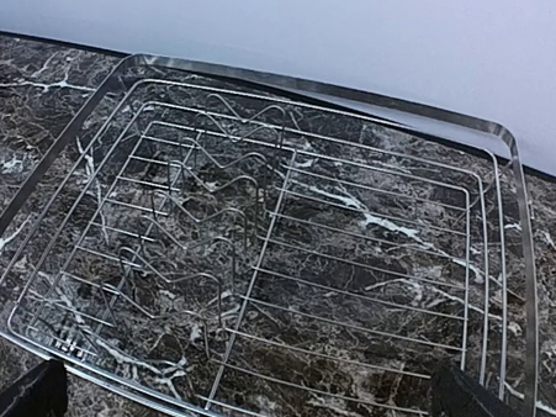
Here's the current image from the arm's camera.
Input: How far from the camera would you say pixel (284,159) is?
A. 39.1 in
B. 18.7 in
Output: B
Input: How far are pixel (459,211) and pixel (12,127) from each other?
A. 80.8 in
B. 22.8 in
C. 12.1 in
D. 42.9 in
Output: B
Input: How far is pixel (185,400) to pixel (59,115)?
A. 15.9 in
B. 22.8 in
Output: A
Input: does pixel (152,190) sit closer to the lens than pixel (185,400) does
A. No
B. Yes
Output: A
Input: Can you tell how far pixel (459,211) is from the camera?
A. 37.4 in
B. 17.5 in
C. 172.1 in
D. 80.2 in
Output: B
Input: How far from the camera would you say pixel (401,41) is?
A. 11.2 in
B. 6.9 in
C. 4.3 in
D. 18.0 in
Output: D
